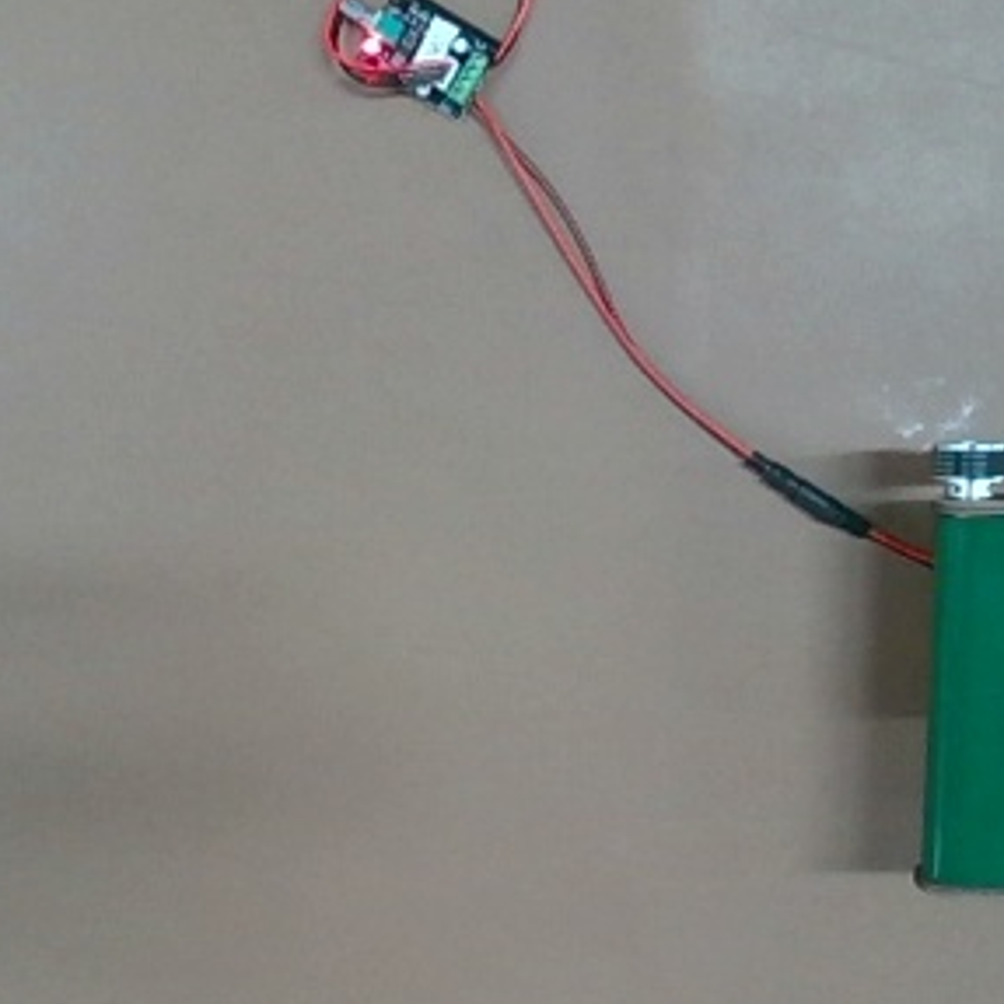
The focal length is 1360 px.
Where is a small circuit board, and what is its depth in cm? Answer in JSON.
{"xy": [414, 26], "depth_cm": 54.9}
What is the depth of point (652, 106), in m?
0.558
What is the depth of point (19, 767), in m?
0.624
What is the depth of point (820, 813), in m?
0.605
